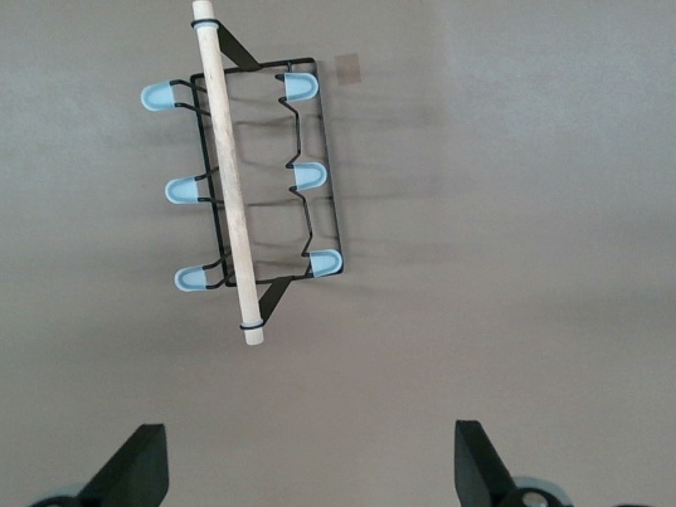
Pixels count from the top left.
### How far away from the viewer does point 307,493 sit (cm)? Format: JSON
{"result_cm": 59.3}

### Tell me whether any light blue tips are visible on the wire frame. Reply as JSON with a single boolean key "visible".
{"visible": true}

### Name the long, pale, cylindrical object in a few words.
a wooden rod

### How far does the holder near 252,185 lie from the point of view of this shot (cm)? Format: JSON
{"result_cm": 52.6}

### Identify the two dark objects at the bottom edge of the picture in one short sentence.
They are the fingers of a gripper.

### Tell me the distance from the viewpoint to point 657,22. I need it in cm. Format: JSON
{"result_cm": 47.9}

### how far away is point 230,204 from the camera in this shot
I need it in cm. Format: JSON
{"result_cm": 34.5}

